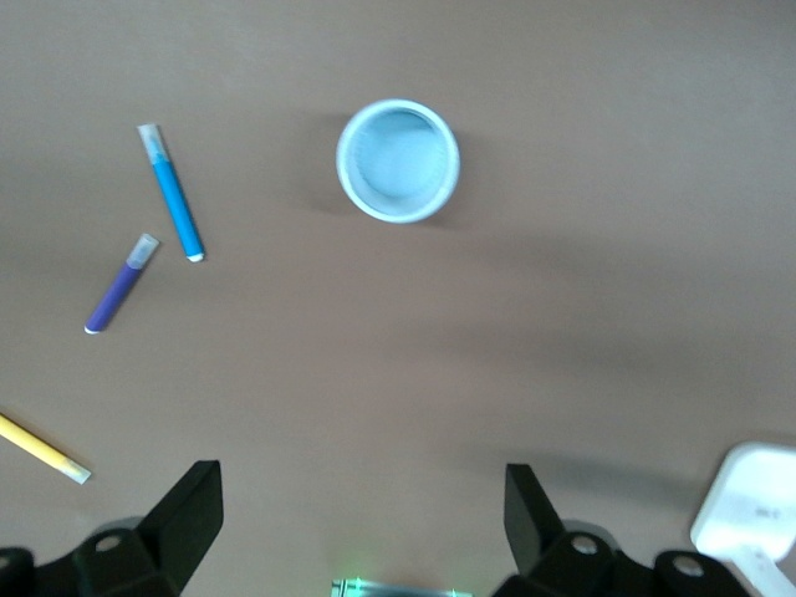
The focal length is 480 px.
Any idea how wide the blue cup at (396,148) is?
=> 9.3 cm
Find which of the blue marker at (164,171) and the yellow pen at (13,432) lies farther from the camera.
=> the yellow pen
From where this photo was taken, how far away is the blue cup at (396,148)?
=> 44.8 cm
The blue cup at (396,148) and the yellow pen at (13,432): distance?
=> 55.0 cm
